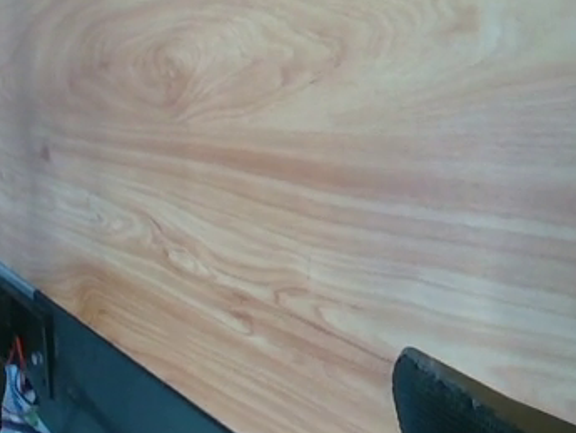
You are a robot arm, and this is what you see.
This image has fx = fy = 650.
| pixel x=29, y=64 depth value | 18.5 in |
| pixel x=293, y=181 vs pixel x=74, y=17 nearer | pixel x=293, y=181 |
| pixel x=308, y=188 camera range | 9.4 in |
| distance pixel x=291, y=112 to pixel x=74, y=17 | 8.5 in |
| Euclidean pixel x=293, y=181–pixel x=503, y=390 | 4.1 in |
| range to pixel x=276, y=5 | 9.5 in |
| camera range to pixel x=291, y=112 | 9.5 in |
